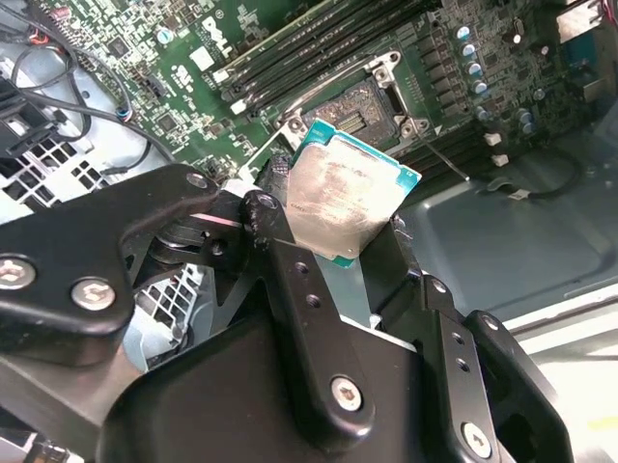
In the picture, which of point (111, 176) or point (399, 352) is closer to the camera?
point (399, 352)

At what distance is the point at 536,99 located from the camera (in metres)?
0.279

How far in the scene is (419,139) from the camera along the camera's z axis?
0.298 m

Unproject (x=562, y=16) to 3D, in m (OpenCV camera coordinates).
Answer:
(0.151, -0.126, 0.223)

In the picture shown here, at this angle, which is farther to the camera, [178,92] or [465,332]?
[178,92]

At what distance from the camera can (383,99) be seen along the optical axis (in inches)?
10.96

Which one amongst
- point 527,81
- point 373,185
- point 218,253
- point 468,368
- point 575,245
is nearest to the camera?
point 468,368

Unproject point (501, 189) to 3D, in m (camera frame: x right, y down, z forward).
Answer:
(0.150, -0.031, 0.294)

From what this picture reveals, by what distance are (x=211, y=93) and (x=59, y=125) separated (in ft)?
0.446

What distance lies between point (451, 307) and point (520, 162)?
23.8 centimetres

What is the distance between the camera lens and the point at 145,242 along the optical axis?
0.087 m

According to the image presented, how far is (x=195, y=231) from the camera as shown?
0.103 m

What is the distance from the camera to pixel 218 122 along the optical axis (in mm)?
293

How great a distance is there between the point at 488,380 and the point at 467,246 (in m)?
0.185

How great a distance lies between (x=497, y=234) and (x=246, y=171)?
0.197 m

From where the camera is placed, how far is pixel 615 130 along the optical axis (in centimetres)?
22.9

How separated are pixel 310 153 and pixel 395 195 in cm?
3.5

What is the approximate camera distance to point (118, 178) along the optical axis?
0.331m

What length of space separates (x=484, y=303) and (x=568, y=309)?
0.045 meters

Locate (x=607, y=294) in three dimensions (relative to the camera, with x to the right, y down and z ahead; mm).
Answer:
(149, 32, 188)

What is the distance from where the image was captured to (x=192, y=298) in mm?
366

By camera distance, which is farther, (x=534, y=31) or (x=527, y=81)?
(x=527, y=81)

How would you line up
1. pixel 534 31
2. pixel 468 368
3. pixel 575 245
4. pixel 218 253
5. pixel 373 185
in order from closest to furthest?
pixel 468 368 → pixel 218 253 → pixel 373 185 → pixel 575 245 → pixel 534 31
